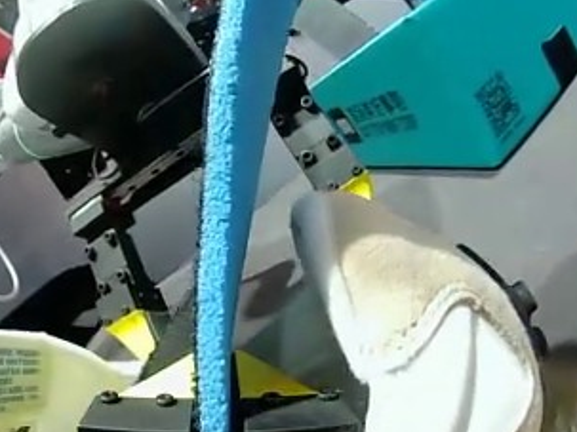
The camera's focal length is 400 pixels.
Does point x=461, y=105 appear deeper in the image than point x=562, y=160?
yes
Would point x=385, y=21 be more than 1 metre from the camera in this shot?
yes
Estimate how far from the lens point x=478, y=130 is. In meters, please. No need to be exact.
0.30 metres
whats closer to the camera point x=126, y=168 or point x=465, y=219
point x=126, y=168
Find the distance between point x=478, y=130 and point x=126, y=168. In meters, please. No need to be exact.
0.27 metres
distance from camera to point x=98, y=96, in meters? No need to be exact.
0.15 metres
